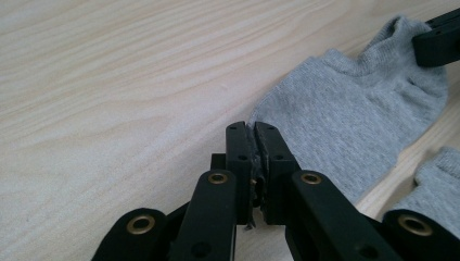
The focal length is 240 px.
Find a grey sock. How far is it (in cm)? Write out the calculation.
Pixel: (350, 108)
Edge pixels: (318, 58), (411, 142)
Apparent span = sqrt((411 - 318)**2 + (142 - 58)**2) = 125 px
True span ~ 7.8 cm
Depth = focal length * true span / apparent span = 240 * 7.8 / 125 = 15.0 cm
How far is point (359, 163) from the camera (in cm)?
12.2
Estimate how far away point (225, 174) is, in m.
0.074
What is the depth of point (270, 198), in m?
0.079
